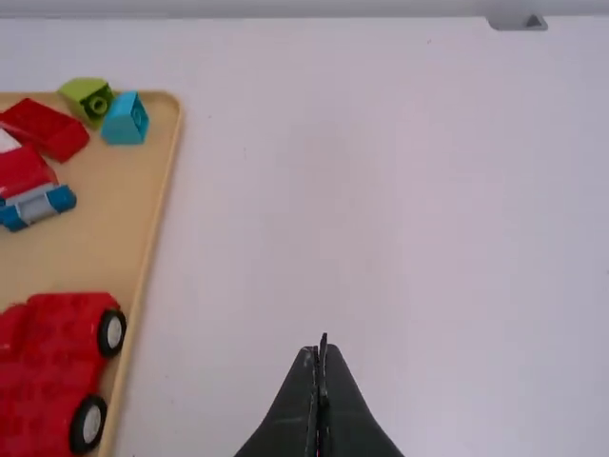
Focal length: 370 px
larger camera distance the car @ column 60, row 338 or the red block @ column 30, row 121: red block
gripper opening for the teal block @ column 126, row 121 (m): 0.037
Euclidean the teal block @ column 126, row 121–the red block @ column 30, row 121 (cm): 7.7
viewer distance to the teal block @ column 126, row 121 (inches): 11.8
